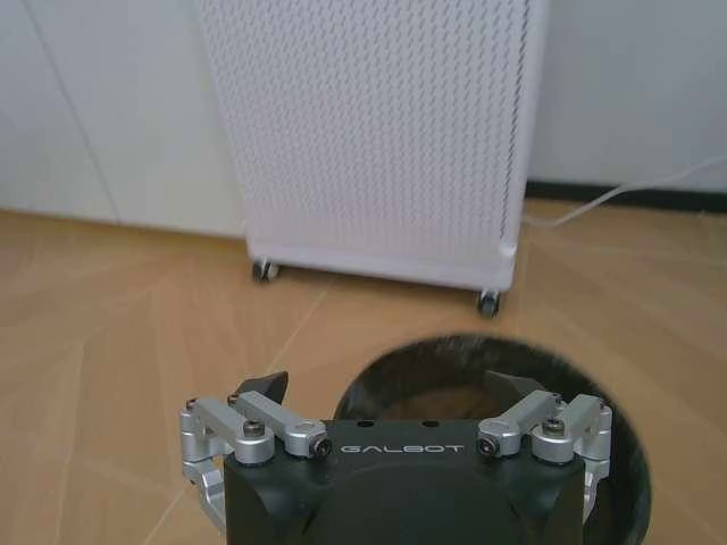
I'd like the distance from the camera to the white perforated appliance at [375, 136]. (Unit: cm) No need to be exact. 74 centimetres.
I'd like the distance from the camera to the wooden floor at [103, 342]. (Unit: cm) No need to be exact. 88 centimetres.
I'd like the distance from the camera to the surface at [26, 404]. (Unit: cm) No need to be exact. 75 centimetres.
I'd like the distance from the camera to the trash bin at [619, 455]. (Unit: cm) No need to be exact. 35 centimetres.
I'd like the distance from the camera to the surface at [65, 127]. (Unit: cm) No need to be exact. 104 centimetres.
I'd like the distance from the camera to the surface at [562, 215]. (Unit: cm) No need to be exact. 116 centimetres.
